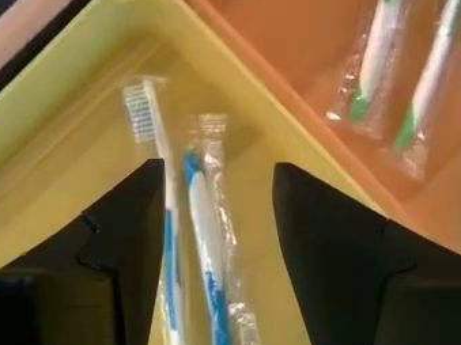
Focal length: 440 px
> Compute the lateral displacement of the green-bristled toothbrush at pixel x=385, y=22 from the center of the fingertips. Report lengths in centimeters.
9.0 centimeters to the right
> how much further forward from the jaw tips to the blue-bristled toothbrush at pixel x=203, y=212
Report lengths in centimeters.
9.2 centimeters
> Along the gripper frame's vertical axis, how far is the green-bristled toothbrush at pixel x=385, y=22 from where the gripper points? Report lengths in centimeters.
2.4 centimeters up
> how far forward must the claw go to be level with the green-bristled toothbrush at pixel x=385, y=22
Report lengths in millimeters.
121 millimeters
